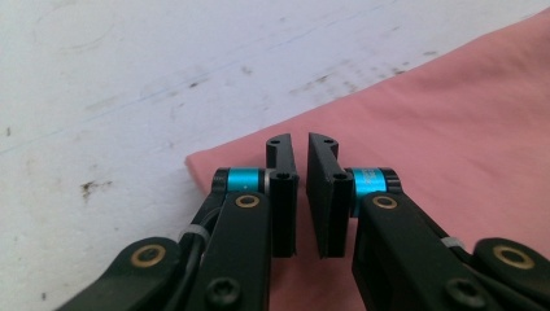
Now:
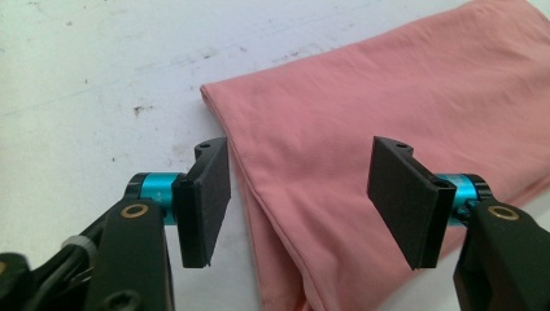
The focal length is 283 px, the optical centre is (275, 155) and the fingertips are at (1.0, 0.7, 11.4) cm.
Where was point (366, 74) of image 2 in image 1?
[439, 128]
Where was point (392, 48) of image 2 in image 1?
[473, 80]
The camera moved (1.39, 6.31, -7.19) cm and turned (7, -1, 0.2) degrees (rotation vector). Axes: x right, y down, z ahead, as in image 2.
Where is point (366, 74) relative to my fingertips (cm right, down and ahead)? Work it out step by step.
In image 1: (439, 128)
Lens distortion: small
With the camera's turn undone = (439, 128) rotated by (-7, 1, -0.2) degrees = (445, 162)
Shift in y = 162 - 74 = 88 px
Pixels from centre = 162 - 155 = 7 px
Depth = (focal length × move down - pixels from centre × move ahead) / shift = (283 × 6.31 - 7 × (-7.19)) / 88 = (1785.73 - (-50.33)) / 88 = 1836.06 / 88 = 20.9 cm
Right of the camera = (x - centre x) × depth / focal length = (366 - 275) × 20.9 / 283 = 6.7 cm
Down from the camera = (y - centre y) × depth / focal length = (74 - 155) × 20.9 / 283 = -6.0 cm
Offset = (right, down, depth) - fingertips = (6.7, -6.0, 20.9) - (1.0, 0.7, 11.4) = (5.7, -6.7, 9.5) cm
Would the fingertips close on that exact spot? no
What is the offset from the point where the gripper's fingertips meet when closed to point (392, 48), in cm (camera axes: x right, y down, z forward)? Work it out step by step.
In image 1: (473, 80)
Lens distortion: small
With the camera's turn undone = (473, 80) rotated by (-7, 1, -0.2) degrees = (475, 115)
Shift in x = 475 - 392 = 83 px
Pixels from centre = 475 - 275 = 200 px
Depth = (focal length × move right - pixels from centre × move ahead) / shift = (283 × 1.39 - 200 × (-7.19)) / 83 = (393.37 - (-1438)) / 83 = 1831.37 / 83 = 22.1 cm
Right of the camera = (x - centre x) × depth / focal length = (392 - 275) × 22.1 / 283 = 9.1 cm
Down from the camera = (y - centre y) × depth / focal length = (48 - 155) × 22.1 / 283 = -8.4 cm
Offset = (right, down, depth) - fingertips = (9.1, -8.4, 22.1) - (1.0, 0.7, 11.4) = (8.1, -9.1, 10.7) cm
Would the fingertips close on that exact spot? no
